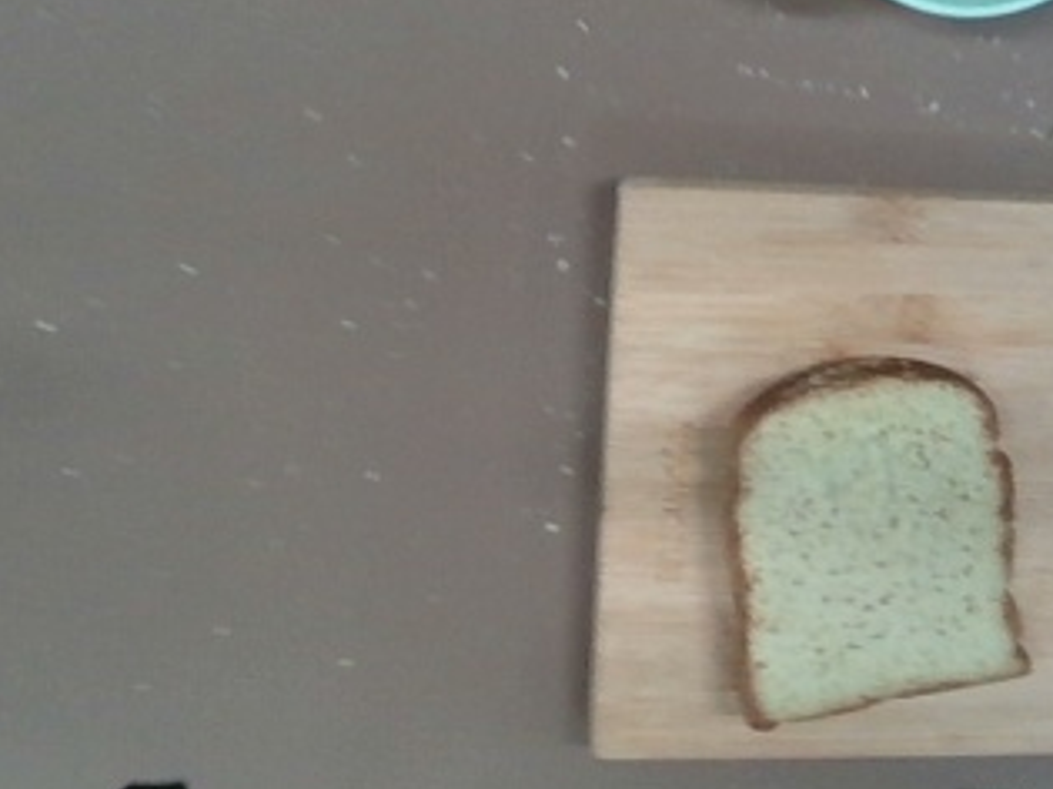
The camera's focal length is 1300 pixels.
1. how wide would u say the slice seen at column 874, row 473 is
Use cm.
10.5
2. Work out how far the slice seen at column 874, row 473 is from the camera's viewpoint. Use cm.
47.7
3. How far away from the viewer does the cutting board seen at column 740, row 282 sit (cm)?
46.2
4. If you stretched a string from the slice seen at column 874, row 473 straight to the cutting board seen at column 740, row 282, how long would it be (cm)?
8.7
